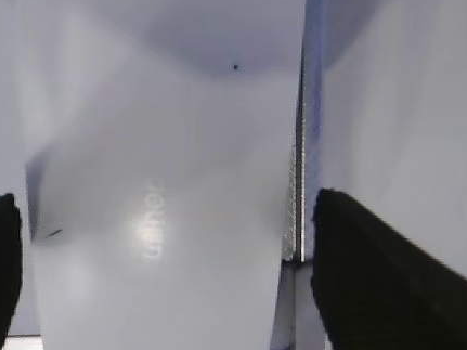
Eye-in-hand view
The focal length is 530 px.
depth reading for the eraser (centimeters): 11.7
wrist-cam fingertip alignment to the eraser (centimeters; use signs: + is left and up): [+0.0, +2.3]
